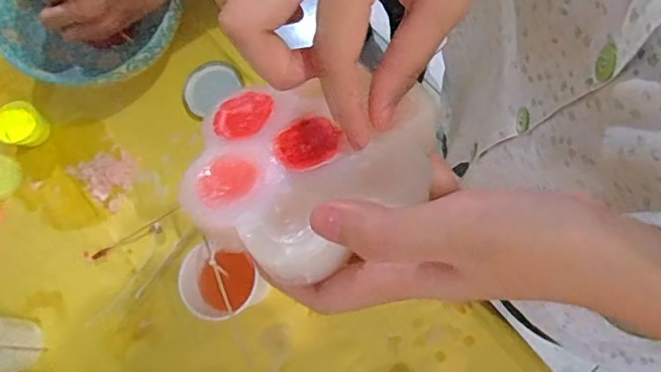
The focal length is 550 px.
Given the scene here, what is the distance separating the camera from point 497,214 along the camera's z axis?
18.3 cm

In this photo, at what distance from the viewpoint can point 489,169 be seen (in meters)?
0.405

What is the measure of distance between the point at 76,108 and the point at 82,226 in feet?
0.516

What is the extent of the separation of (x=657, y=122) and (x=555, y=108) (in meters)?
0.081

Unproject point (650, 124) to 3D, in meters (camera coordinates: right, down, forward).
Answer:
(0.137, -0.026, 0.220)

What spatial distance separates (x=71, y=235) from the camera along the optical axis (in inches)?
26.16

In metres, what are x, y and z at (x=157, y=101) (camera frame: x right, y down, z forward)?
(-0.206, -0.104, 0.695)

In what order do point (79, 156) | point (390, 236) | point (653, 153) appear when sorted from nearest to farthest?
point (390, 236) → point (653, 153) → point (79, 156)

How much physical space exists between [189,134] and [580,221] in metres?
0.547

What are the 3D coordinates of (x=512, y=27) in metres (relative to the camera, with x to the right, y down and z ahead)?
(0.112, -0.097, 0.325)

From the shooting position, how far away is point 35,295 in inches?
25.98

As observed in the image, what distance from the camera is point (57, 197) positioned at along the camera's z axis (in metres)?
0.680

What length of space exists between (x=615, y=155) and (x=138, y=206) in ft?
1.779

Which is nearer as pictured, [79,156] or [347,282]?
[347,282]

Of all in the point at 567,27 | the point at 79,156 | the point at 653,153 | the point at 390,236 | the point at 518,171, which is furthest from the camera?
the point at 79,156

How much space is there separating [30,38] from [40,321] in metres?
0.316

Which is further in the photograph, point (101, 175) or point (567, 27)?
point (101, 175)

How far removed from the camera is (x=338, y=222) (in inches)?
7.61

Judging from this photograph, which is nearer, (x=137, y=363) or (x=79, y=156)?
(x=137, y=363)

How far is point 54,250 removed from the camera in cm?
66.5

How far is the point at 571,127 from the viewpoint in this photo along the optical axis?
28.2cm

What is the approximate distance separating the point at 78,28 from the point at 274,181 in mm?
418

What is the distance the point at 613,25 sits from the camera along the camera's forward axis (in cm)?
23.0
